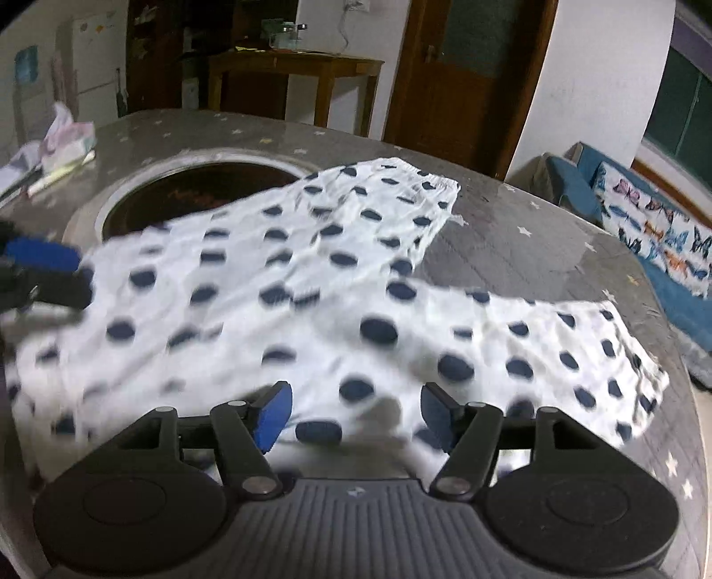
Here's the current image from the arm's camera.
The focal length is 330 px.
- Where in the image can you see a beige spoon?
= Not in view
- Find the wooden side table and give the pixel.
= <297, 64>
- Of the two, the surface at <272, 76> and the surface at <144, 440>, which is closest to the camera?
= surface at <144, 440>
